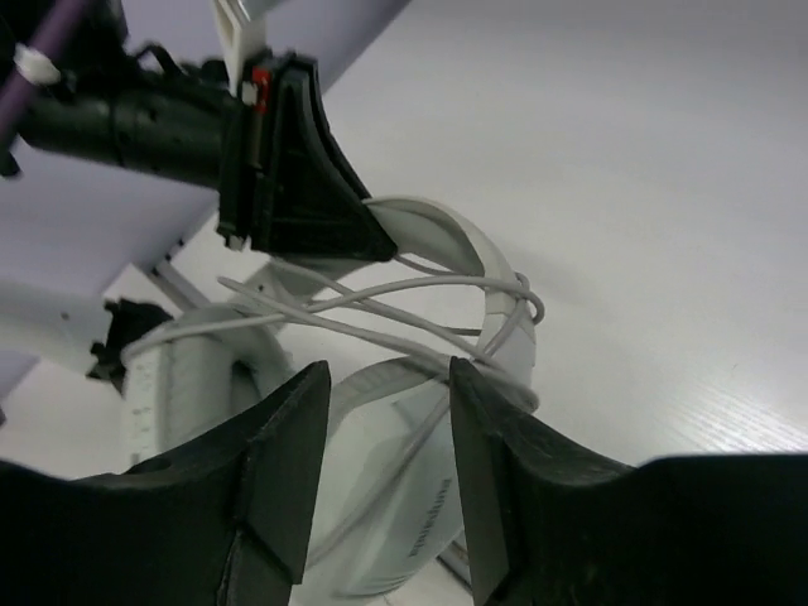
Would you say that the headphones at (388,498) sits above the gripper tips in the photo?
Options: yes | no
no
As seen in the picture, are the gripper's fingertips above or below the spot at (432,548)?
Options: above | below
above
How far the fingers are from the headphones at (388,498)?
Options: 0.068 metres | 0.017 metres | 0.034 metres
0.068 metres
